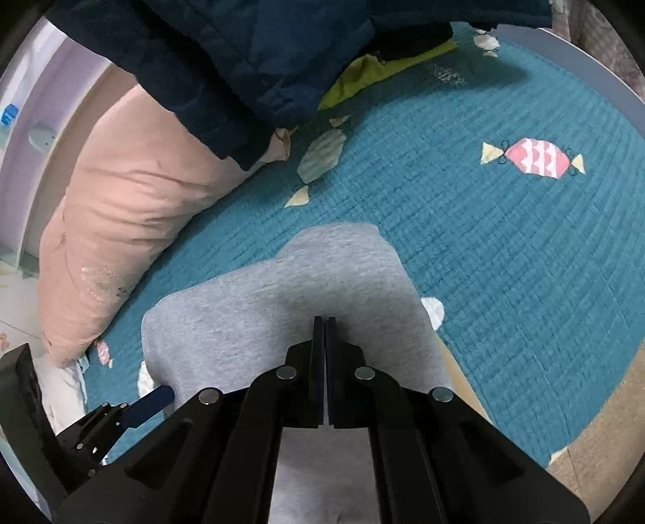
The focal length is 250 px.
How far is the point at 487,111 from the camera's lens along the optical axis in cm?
26.5

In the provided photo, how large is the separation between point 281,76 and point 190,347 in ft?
0.757

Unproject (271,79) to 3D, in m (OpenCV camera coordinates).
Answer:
(-0.042, -0.157, 0.167)

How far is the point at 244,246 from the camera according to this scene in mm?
346

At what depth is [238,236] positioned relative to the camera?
358 mm

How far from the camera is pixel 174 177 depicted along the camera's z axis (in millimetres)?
293

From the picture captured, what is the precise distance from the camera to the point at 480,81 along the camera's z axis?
0.943 feet

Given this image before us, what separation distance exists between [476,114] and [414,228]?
0.230 metres

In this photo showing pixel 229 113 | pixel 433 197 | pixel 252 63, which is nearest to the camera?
pixel 252 63

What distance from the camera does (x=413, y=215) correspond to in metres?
0.259

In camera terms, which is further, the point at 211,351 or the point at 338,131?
the point at 338,131

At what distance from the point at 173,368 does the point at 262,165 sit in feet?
1.050

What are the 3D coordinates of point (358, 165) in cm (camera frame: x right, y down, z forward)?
(4.9, -13.4, 31.7)

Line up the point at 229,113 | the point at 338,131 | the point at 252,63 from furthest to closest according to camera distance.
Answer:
1. the point at 338,131
2. the point at 229,113
3. the point at 252,63

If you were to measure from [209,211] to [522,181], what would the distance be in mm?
485

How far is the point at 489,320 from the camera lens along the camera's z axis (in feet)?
0.636

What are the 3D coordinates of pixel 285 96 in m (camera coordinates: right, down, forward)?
(-0.033, -0.150, 0.186)

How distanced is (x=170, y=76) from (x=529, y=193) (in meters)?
0.394

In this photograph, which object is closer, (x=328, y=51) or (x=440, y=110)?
(x=328, y=51)

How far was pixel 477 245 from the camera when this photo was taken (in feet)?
0.741

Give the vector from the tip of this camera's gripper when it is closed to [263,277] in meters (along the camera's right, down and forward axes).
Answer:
(-0.038, -0.028, 0.025)

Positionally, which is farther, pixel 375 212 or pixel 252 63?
pixel 375 212

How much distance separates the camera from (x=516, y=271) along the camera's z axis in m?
0.200

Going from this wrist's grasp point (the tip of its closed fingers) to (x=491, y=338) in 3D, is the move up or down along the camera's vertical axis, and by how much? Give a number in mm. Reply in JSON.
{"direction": "down", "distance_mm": 33}

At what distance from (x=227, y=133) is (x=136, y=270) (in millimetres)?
332

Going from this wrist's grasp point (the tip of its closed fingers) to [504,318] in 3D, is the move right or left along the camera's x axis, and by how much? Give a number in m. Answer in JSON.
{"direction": "right", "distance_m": 0.176}

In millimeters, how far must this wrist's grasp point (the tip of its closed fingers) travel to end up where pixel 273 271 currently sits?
52
